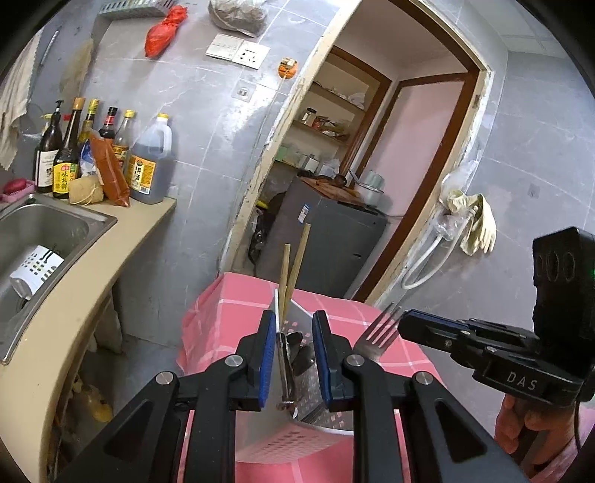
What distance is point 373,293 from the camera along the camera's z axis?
1063mm

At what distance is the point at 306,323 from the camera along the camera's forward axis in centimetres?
20.4

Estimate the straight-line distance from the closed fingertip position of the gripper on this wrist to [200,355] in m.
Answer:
0.26

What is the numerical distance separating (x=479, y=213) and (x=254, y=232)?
4.723ft

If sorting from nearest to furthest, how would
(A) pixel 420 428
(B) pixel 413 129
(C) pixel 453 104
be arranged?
(A) pixel 420 428, (C) pixel 453 104, (B) pixel 413 129

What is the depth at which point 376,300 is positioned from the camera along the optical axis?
104.5 cm

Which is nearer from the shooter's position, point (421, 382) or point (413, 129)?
point (421, 382)

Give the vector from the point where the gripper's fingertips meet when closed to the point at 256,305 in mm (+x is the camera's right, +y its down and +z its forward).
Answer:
(-65, 49, 269)

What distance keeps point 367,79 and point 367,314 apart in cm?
209.5

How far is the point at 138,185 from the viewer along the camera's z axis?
0.50m

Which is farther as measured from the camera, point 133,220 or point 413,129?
point 413,129

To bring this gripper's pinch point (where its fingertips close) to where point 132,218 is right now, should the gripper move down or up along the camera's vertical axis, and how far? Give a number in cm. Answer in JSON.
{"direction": "up", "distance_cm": 13.0}

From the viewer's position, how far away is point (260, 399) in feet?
0.21

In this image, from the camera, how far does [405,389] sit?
0.210ft

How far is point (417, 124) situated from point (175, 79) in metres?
1.46

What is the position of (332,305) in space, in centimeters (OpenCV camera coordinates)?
(8.5, 10.1, 48.9)

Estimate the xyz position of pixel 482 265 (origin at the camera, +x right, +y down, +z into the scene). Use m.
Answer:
(0.735, 0.027, 0.668)

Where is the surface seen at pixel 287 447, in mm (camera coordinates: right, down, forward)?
(-4, 143, 130)

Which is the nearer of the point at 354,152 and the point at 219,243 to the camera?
the point at 219,243

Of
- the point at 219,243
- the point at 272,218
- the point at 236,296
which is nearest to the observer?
the point at 236,296

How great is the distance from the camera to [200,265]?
0.77 metres

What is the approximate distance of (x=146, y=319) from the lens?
84.4 cm

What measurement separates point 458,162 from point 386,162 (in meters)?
0.79

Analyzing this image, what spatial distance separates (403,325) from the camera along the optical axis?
14.0 cm

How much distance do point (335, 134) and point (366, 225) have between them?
3.464ft

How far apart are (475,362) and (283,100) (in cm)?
70.6

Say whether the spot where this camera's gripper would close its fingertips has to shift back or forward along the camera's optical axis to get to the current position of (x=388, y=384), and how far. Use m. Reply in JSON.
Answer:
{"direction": "back", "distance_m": 0.062}
